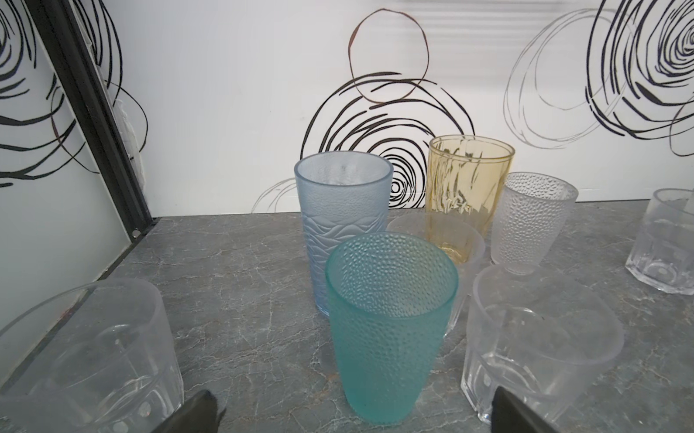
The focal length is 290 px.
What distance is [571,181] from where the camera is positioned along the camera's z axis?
547 mm

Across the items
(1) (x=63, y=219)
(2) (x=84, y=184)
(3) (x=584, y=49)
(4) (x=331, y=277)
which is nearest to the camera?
(4) (x=331, y=277)

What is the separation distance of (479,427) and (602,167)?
1.823ft

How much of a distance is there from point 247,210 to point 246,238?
0.396ft

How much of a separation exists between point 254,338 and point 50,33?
42.7 cm

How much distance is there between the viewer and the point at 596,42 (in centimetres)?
45.7

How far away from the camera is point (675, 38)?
0.458 meters

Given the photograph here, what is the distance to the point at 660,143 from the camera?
1.724 ft

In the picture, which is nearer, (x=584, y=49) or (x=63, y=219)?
(x=63, y=219)

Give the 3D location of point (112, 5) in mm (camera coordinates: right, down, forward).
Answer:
(-308, -259, 412)

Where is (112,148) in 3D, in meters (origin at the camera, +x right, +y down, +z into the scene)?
(-0.336, -0.091, 0.438)

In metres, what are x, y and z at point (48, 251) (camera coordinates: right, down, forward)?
(-0.355, 0.040, 0.357)

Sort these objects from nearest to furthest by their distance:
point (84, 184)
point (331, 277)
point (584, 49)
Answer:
1. point (331, 277)
2. point (84, 184)
3. point (584, 49)

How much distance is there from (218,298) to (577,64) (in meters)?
0.610

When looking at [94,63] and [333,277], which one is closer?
[333,277]

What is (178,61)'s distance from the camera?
1.454ft

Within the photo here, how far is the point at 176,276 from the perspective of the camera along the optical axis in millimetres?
350

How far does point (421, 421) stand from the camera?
20.7 centimetres

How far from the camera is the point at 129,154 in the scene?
486 millimetres

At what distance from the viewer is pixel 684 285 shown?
0.313 metres

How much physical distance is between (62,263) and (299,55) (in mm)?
404

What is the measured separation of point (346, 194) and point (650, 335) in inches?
12.69

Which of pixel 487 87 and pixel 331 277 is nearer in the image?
pixel 331 277
